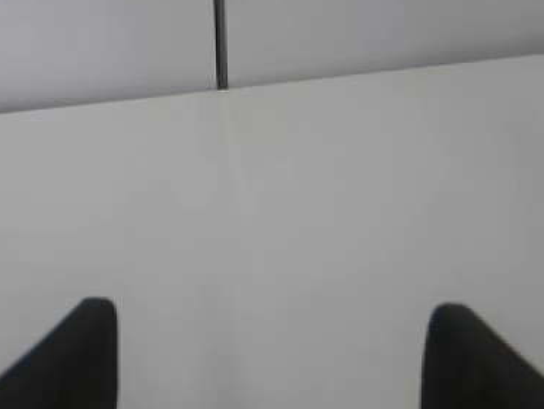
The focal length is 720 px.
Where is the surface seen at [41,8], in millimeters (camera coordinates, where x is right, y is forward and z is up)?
(-153, 467, 130)

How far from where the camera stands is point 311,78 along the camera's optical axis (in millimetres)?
548

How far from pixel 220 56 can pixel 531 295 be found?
0.926 ft

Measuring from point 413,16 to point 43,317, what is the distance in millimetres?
355

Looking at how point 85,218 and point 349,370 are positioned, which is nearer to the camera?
point 349,370

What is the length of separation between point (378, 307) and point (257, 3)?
0.256 meters

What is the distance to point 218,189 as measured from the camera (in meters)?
0.408

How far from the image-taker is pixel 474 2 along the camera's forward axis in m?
0.545

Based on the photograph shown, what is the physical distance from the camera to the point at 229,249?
0.369 meters

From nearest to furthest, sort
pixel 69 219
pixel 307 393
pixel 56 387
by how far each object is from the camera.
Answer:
1. pixel 56 387
2. pixel 307 393
3. pixel 69 219

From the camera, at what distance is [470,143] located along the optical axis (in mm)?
451

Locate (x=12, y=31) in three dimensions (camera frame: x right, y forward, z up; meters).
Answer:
(-0.174, 0.473, 0.116)

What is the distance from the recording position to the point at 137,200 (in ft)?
1.309

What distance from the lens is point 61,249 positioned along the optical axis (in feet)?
1.203

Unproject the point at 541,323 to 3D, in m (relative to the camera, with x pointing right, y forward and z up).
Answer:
(0.122, 0.333, -0.053)

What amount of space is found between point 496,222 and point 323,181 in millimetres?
97

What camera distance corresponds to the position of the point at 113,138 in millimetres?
449

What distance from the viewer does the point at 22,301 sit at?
339 mm

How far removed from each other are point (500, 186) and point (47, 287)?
0.831ft

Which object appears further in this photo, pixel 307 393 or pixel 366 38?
pixel 366 38

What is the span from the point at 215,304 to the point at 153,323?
2.9 centimetres

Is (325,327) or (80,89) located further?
(80,89)

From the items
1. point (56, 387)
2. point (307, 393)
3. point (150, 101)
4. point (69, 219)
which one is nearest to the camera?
point (56, 387)
